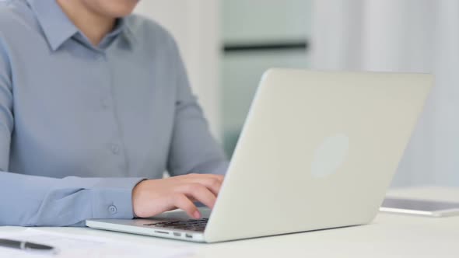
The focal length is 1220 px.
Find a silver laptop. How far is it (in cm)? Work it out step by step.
Position in the image: (306, 158)
Endpoints: (96, 228), (432, 83)
Apparent span = sqrt((432 - 96)**2 + (228 - 83)**2) = 366 px
Physical span ~ 42.4 cm
Depth = focal length * physical span / apparent span = 1220 * 42.4 / 366 = 141.3 cm
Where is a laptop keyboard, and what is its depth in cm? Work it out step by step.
Position in the image: (183, 224)
Endpoints: (144, 224), (206, 224)
Apparent span = 206 - 144 = 62 px
Physical span ~ 7.5 cm
Depth = focal length * physical span / apparent span = 1220 * 7.5 / 62 = 147.6 cm
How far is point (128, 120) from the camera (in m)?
1.949
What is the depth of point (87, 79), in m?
1.890
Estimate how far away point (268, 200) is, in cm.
139.3
